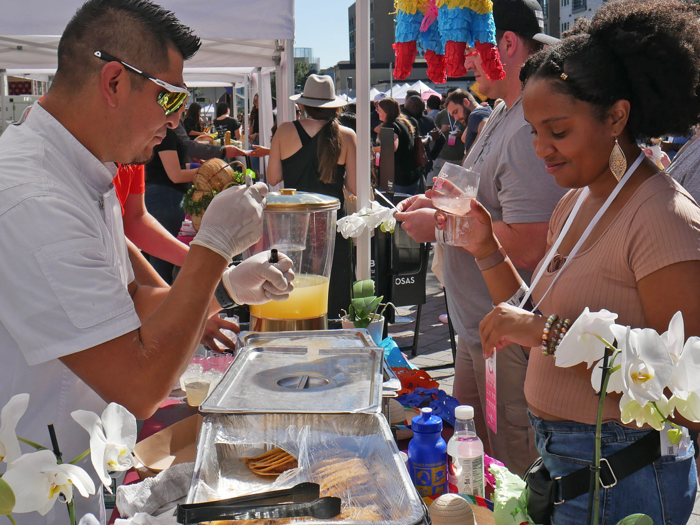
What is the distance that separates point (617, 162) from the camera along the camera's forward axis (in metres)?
1.80

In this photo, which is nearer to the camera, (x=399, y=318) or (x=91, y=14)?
(x=91, y=14)

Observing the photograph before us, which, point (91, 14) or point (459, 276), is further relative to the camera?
point (459, 276)

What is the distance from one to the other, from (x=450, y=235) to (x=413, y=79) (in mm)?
35662

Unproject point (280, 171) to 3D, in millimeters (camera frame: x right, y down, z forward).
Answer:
(-477, -628, 5353)

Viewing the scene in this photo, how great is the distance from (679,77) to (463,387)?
1.62 metres

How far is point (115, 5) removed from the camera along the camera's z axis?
66.2 inches

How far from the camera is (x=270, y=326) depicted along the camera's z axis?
2.41m

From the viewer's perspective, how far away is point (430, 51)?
2.84 meters

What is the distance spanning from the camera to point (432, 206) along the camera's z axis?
2517 millimetres

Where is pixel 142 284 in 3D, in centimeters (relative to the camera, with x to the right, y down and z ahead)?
(-60, 6, 229)

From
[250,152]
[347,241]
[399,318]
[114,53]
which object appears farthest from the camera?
[250,152]

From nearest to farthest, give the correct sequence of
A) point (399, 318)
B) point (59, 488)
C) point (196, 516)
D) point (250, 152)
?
point (59, 488) → point (196, 516) → point (399, 318) → point (250, 152)

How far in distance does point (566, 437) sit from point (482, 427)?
1.26 metres

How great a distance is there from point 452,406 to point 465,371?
661 millimetres

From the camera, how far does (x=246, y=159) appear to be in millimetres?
12394

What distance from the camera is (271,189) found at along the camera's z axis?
15.3ft

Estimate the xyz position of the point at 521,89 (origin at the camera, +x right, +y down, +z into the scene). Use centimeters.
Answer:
(61, -61, 273)

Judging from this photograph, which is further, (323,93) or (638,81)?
(323,93)

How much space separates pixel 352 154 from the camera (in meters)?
5.52

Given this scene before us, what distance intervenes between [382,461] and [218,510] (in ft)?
1.23

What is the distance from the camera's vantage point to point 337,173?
5433 millimetres

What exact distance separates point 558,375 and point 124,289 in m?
0.90
